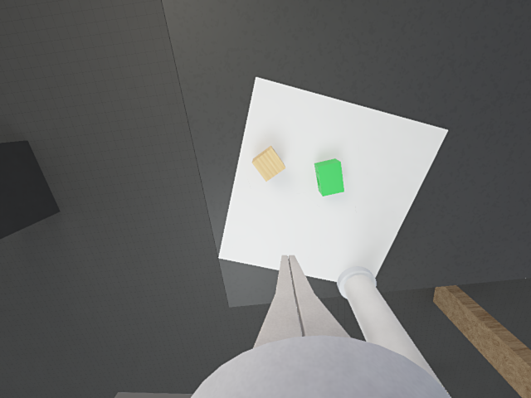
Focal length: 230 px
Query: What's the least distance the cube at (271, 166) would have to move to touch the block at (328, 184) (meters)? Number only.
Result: 0.062
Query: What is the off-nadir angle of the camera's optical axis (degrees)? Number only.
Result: 20
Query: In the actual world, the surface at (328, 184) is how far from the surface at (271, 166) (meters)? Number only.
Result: 0.120
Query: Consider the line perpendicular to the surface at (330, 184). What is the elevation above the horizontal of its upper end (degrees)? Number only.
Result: 90
